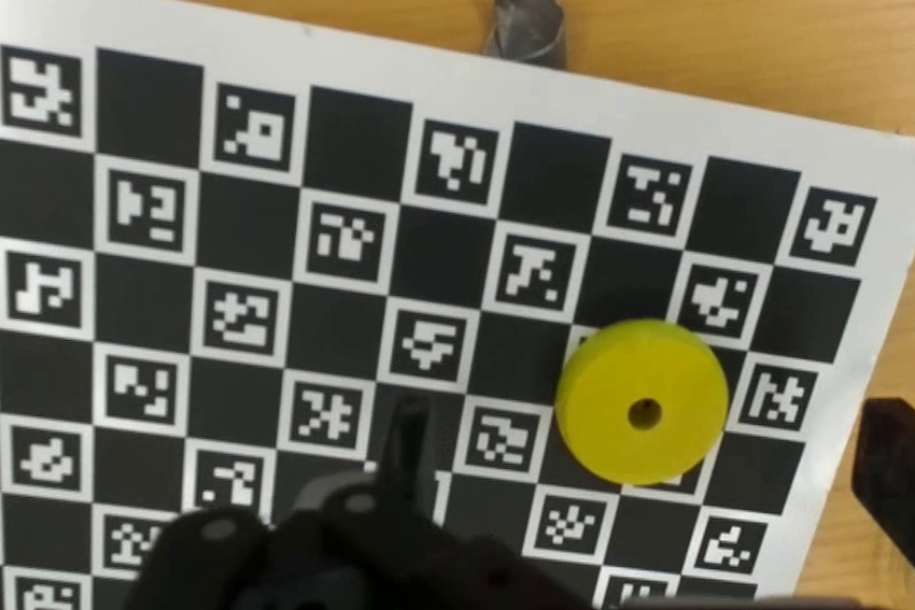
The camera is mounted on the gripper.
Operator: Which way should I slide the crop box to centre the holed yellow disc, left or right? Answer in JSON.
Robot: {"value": "right"}
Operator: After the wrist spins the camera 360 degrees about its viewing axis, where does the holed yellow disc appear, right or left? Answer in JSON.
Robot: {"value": "right"}
